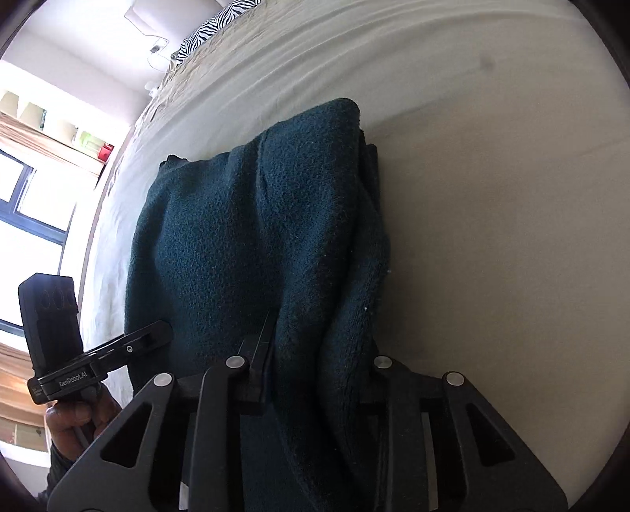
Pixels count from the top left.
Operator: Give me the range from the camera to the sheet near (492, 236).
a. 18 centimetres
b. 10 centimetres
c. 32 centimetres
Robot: b
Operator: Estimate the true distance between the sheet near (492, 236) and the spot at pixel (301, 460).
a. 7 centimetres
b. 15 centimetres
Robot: b
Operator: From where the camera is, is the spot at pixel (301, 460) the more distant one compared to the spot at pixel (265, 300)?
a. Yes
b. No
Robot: b
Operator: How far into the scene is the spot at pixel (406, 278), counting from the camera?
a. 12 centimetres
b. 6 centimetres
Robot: a
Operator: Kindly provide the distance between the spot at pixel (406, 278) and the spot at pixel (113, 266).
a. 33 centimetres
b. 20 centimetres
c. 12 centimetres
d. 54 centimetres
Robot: d
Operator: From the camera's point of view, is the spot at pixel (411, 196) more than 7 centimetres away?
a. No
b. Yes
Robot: b
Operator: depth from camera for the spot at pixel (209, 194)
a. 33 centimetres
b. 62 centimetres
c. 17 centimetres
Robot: c
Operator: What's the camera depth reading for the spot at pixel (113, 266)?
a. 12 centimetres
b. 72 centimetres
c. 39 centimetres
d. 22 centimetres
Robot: c
